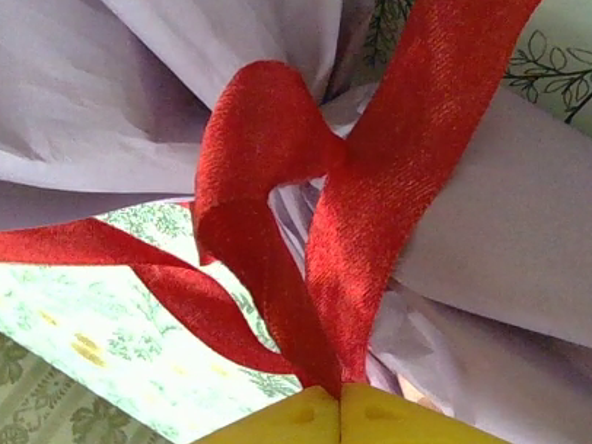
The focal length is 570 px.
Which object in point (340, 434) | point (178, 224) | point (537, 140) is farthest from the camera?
point (178, 224)

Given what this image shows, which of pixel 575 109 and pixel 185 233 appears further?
pixel 185 233

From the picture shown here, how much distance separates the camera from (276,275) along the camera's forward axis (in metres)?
0.09

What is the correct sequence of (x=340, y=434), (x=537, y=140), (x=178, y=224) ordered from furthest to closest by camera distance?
(x=178, y=224)
(x=537, y=140)
(x=340, y=434)

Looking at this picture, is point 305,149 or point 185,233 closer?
point 305,149

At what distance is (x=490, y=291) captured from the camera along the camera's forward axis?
9.4cm

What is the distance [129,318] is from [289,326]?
1.013 feet

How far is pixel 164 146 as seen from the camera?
0.10 m

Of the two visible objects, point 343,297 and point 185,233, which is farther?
point 185,233

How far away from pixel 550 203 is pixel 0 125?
9.0 cm

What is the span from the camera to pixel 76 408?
68.5cm

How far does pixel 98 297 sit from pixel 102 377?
21.5 cm

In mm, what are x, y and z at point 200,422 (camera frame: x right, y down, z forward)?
(-83, 175, 511)

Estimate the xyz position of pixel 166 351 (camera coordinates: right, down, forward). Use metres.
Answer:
(-0.085, 0.086, 0.390)

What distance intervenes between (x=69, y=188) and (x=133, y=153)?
14mm

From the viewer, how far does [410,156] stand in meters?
0.09

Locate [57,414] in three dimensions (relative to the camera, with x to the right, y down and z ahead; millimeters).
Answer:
(-272, 219, 676)

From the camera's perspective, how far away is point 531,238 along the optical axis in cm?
9.4

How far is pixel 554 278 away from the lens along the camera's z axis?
9.2 centimetres

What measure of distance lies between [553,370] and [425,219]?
1.39 inches

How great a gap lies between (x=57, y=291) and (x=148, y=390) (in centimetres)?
14.8

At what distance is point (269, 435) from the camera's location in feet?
0.25

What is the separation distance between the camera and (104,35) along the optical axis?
0.09 m
